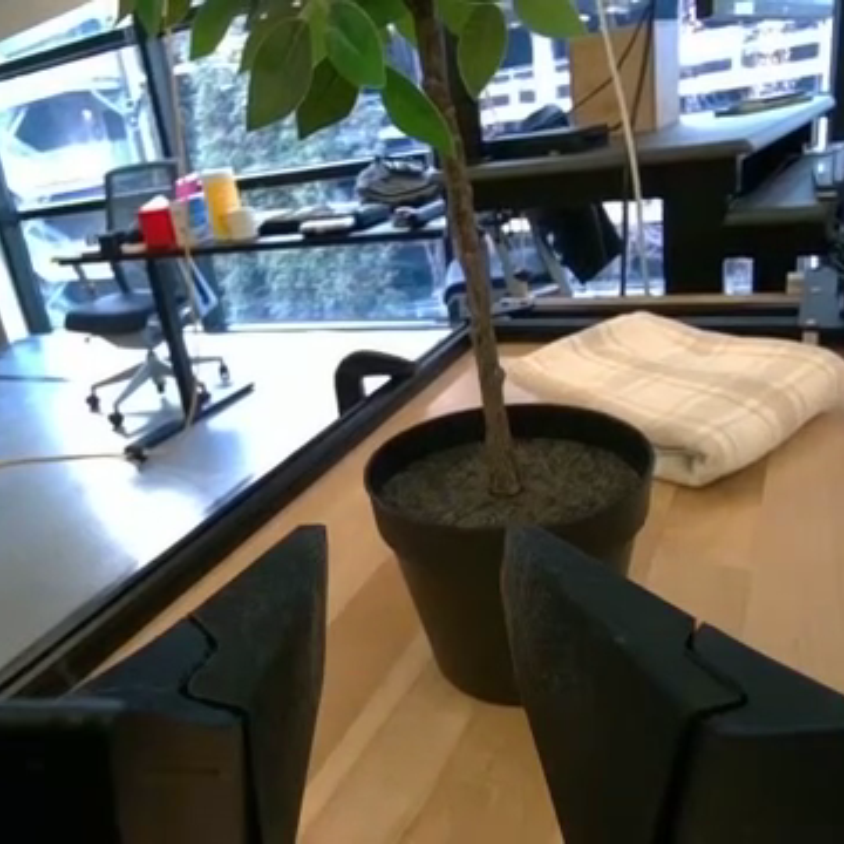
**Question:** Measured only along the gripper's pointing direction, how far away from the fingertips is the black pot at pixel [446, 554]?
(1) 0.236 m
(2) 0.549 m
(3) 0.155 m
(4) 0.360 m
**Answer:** 3

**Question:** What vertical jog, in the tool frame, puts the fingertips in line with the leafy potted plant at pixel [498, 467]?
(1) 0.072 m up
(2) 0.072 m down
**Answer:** 2

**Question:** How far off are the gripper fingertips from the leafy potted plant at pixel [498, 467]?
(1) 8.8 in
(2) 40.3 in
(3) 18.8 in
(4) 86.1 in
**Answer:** 1

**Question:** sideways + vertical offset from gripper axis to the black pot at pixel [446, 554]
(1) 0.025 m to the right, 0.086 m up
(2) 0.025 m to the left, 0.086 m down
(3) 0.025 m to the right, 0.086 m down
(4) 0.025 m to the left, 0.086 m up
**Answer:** 3

